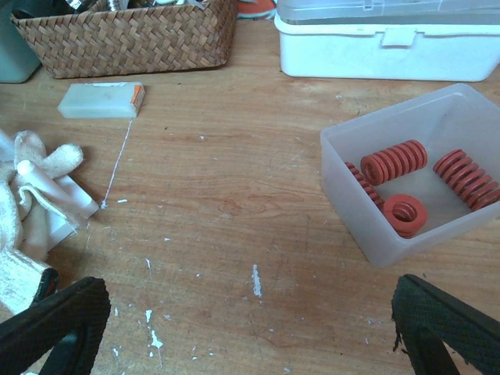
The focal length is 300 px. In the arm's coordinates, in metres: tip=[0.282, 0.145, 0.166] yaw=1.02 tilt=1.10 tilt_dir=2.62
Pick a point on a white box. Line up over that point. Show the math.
White box: at (451, 117)
Going straight down, the gripper lands at: (264, 355)
Offset right in the image ≈ 0.182 m
Offset up in the image ≈ 0.189 m
Image right, in the arm's axes = (cos(yaw), sin(yaw)) = (cos(1.02), sin(1.02)) = (0.523, 0.852)
Image up, in the arm's axes = (-sin(yaw), cos(yaw)) = (-0.852, 0.523)
Move = offset right × image right + offset up × image up = 0.182 × (0.523, 0.852) + 0.189 × (-0.852, 0.523) = (-0.066, 0.254) m
New position = tip + move = (0.282, 0.145) + (-0.066, 0.254) = (0.216, 0.399) m
Length of the move = √((-0.066)² + 0.254²) = 0.262 m
Lined up already (within 0.02 m)? 0.262 ≥ 0.02, so no
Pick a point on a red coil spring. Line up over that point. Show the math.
Red coil spring: at (462, 175)
Going straight down, the gripper lands at: (264, 355)
Offset right in the image ≈ 0.178 m
Offset up in the image ≈ 0.134 m
Image right, in the arm's axes = (cos(yaw), sin(yaw)) = (cos(1.02), sin(1.02)) = (0.523, 0.852)
Image up, in the arm's axes = (-sin(yaw), cos(yaw)) = (-0.852, 0.523)
Move = offset right × image right + offset up × image up = 0.178 × (0.523, 0.852) + 0.134 × (-0.852, 0.523) = (-0.021, 0.222) m
New position = tip + move = (0.282, 0.145) + (-0.021, 0.222) = (0.261, 0.367) m
Length of the move = √((-0.021)² + 0.222²) = 0.223 m
Lined up already (within 0.02 m)? 0.223 ≥ 0.02, so no
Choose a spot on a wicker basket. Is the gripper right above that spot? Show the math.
Wicker basket: at (98, 42)
Going straight down, the gripper lands at: (264, 355)
Offset right in the image ≈ -0.199 m
Offset up in the image ≈ 0.337 m
Image right, in the arm's axes = (cos(yaw), sin(yaw)) = (cos(1.02), sin(1.02)) = (0.523, 0.852)
Image up, in the arm's axes = (-sin(yaw), cos(yaw)) = (-0.852, 0.523)
Move = offset right × image right + offset up × image up = -0.199 × (0.523, 0.852) + 0.337 × (-0.852, 0.523) = (-0.391, 0.007) m
New position = tip + move = (0.282, 0.145) + (-0.391, 0.007) = (-0.109, 0.152) m
Length of the move = √((-0.391)² + 0.007²) = 0.391 m
Lined up (within 0.02 m)? 0.391 ≥ 0.02, so no
